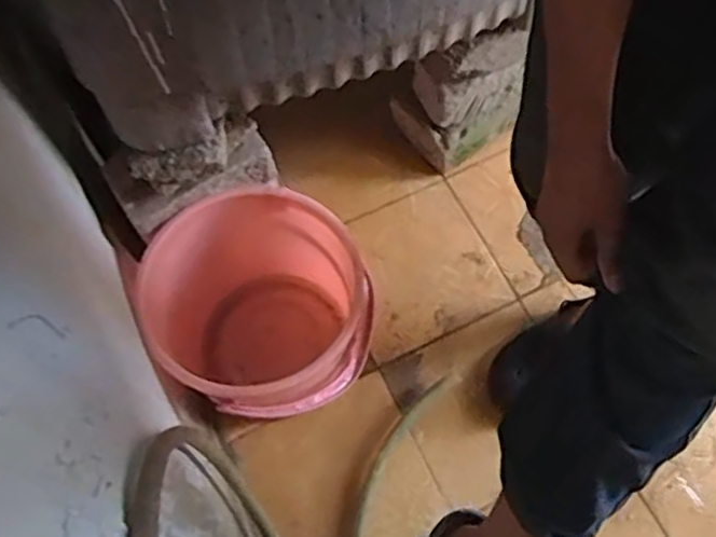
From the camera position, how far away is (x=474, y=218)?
3.931ft

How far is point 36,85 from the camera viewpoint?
3.037 feet

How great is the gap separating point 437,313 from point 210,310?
13.59 inches

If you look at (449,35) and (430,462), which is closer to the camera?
(449,35)

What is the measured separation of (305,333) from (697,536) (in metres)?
0.619

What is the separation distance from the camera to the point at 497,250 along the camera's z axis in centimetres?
116.7

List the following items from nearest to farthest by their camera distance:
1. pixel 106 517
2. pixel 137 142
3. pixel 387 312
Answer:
pixel 106 517
pixel 137 142
pixel 387 312

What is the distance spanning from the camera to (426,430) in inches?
40.79

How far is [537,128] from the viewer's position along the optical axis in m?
0.685

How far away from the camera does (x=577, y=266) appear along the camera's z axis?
1.909 ft

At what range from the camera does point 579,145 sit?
526 millimetres

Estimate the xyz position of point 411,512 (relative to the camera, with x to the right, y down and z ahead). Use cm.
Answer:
(7.4, 33.7, 101.3)

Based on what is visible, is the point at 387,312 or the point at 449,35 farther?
the point at 387,312

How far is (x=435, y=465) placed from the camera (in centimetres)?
102.8

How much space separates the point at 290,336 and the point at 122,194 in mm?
320

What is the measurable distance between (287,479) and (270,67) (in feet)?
1.863

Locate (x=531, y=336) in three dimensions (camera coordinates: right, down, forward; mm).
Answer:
(254, 101, 1068)

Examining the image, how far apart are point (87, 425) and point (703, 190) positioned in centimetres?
46.2

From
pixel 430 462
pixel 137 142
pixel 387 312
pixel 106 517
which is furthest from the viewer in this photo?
pixel 387 312

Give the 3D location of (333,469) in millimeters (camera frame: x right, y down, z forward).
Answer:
(-34, 287, 1052)

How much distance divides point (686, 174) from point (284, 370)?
727mm

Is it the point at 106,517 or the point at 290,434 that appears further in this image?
the point at 290,434

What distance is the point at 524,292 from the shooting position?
1131 millimetres
